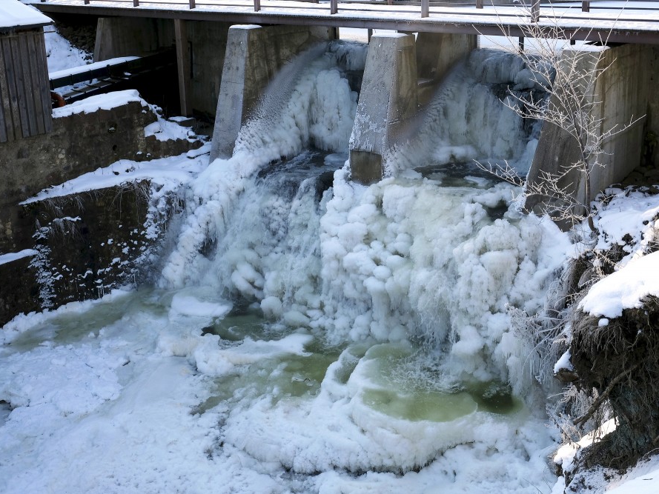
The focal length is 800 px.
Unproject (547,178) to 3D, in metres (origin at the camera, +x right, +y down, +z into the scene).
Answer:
(2.85, -0.89, 10.46)

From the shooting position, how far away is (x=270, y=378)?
10603 millimetres

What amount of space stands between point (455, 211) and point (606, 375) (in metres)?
4.57

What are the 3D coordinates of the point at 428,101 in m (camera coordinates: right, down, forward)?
(1.62, -2.39, 13.12)

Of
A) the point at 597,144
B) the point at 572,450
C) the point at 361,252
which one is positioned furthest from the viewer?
the point at 361,252

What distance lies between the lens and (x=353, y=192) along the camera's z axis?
40.5 feet

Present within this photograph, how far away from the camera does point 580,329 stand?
6.89 metres

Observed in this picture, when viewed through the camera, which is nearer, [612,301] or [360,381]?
[612,301]

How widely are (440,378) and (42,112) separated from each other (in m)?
7.44

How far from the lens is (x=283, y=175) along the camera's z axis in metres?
13.5

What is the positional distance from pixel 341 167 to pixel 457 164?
2.08 meters

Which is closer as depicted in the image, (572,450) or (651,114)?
(572,450)

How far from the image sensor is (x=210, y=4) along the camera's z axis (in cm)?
1528

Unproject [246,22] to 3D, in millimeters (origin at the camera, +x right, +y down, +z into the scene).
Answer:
(-1462, -3955, 14104)

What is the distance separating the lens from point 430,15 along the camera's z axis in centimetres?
1224

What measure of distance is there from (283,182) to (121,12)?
570cm

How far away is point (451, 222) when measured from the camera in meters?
11.0

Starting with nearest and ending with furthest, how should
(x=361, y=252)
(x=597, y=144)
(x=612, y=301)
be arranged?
(x=612, y=301) → (x=597, y=144) → (x=361, y=252)

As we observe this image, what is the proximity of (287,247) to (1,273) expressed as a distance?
4371 mm

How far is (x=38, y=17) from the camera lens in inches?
481

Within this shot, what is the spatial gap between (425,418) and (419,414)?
0.11m

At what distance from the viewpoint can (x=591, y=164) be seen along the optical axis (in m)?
10.4

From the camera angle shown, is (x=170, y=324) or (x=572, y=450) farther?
(x=170, y=324)
